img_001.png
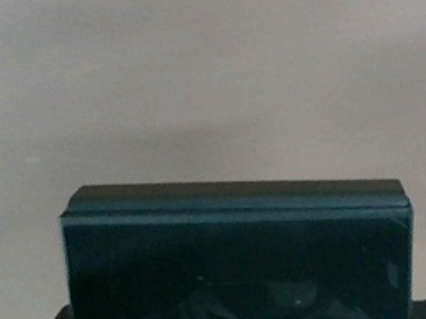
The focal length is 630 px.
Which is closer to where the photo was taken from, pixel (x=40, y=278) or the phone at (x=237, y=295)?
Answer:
phone at (x=237, y=295)
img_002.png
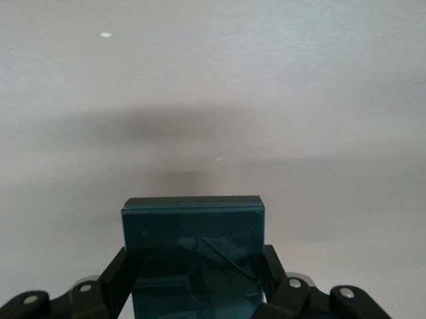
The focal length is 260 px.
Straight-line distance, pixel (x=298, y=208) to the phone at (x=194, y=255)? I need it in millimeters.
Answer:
143
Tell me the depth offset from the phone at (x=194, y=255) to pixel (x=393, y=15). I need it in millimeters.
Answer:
62
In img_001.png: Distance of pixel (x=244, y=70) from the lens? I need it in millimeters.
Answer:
245
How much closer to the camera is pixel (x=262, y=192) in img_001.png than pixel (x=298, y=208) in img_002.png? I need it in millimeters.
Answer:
110
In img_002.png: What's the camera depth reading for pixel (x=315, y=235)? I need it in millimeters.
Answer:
251
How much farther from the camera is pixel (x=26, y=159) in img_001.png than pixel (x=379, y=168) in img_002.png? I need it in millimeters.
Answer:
42
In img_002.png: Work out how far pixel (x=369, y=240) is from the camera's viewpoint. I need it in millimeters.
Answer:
251
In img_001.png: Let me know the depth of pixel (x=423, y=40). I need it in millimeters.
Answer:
231
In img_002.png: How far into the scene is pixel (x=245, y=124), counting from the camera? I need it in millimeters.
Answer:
221
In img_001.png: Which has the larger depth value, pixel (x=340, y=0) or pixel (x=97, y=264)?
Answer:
pixel (x=340, y=0)
